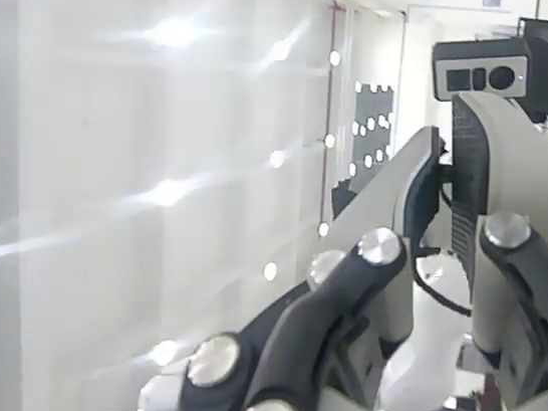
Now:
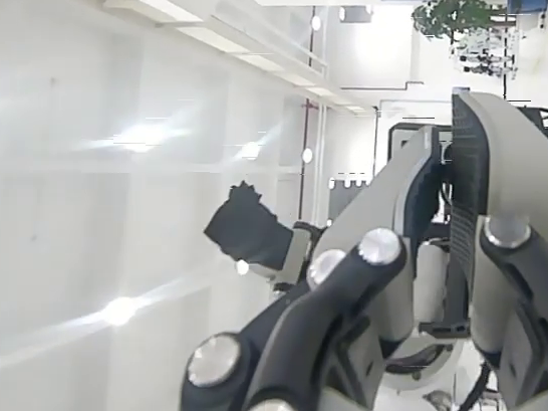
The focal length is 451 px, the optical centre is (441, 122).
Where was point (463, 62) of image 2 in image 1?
out of view
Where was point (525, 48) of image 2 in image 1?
out of view
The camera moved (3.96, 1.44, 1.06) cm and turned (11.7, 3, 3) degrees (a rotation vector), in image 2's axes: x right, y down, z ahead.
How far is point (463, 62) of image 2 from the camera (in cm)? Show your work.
Match in image 1: out of view, so can't triangulate
Estimated depth ~ 681.2 cm
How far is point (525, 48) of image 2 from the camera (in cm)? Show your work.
Match in image 1: out of view, so can't triangulate
Estimated depth ~ 605.6 cm
